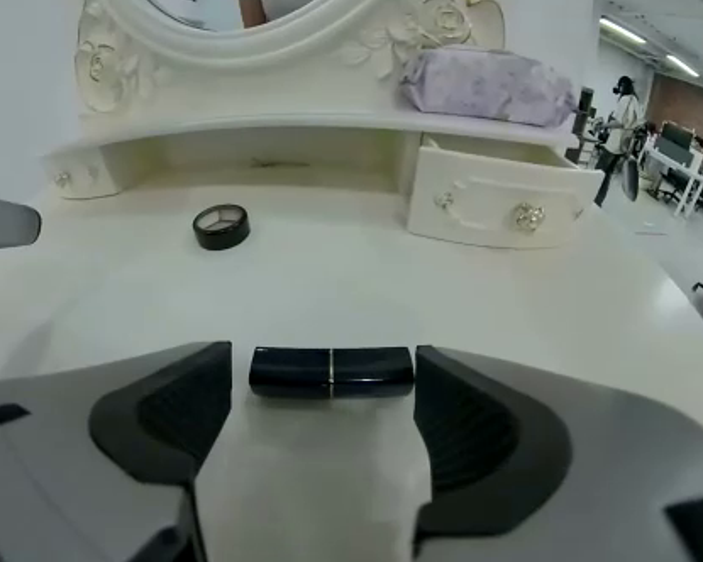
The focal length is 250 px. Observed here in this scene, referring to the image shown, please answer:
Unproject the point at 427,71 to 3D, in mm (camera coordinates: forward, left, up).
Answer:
(171, -72, 175)

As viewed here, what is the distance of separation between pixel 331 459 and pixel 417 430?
0.04m

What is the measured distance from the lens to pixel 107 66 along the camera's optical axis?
0.623 feet

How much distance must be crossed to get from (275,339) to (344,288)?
0.06 m

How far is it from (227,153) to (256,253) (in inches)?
8.92

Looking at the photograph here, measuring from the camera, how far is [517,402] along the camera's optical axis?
0.06m

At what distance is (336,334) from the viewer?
152 mm

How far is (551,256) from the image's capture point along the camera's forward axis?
0.20 meters

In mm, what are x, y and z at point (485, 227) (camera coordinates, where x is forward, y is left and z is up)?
(193, -108, 39)

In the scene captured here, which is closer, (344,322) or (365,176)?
(344,322)

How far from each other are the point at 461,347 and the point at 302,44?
338mm

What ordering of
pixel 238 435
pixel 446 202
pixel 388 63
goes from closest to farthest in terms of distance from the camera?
pixel 238 435
pixel 446 202
pixel 388 63

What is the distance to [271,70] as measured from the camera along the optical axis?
0.786ft

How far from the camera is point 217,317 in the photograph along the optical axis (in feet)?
0.51

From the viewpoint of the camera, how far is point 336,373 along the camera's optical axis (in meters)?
0.11

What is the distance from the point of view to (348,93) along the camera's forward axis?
0.879 feet

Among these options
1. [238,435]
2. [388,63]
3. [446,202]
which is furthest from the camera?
[388,63]

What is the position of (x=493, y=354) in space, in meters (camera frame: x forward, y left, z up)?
(0.145, -0.083, -0.045)

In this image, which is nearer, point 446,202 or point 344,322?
point 344,322

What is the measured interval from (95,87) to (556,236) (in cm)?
64.7

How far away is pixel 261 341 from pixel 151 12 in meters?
0.44

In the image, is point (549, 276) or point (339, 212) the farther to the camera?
point (339, 212)

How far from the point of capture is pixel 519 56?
0.509 feet
